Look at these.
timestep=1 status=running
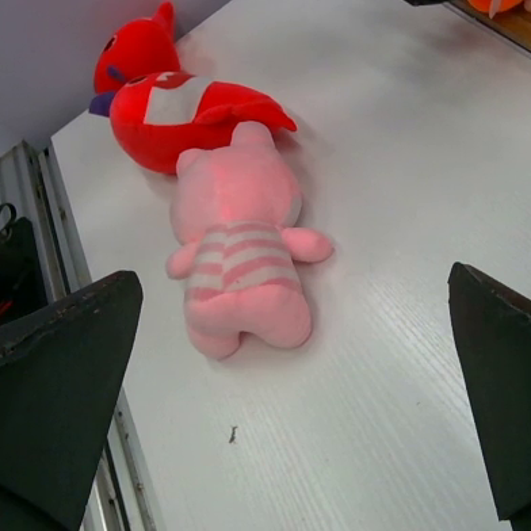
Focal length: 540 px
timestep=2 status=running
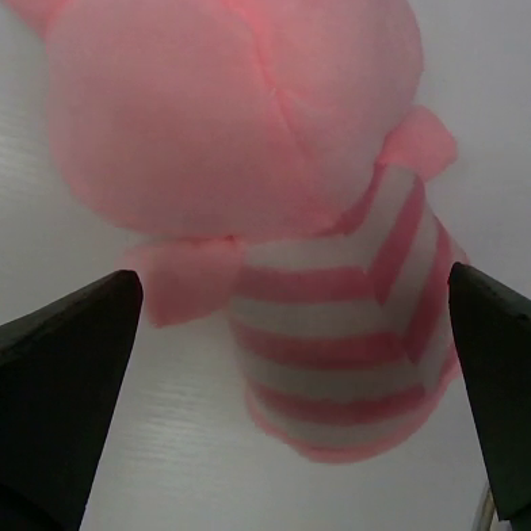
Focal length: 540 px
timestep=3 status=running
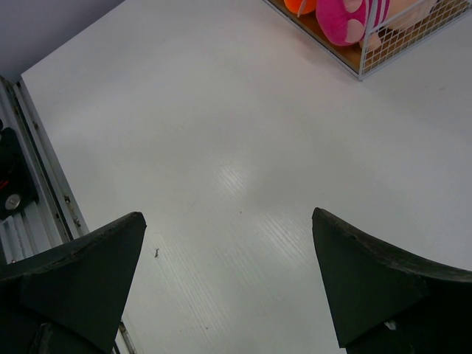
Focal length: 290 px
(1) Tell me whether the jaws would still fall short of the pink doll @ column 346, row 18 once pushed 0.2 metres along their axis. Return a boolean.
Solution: True
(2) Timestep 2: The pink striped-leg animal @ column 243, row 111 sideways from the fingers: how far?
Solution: 0.010 metres left.
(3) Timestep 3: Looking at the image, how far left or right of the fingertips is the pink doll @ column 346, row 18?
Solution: 0.144 metres right.
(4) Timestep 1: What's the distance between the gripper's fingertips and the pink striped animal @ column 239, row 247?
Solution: 0.244 metres.
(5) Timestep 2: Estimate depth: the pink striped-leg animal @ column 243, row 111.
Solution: 0.124 metres.
